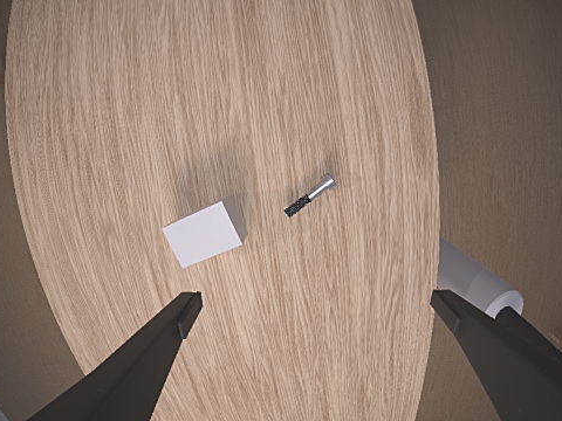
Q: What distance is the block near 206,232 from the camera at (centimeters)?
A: Estimated at 29.7 cm.
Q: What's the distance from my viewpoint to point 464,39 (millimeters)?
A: I'd estimate 1026 mm.
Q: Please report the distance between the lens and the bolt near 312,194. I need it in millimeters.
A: Maybe 311 mm.
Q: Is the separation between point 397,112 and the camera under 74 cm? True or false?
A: true
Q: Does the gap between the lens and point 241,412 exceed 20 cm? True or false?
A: true
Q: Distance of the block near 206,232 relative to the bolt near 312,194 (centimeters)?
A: That's roughly 11.9 cm.
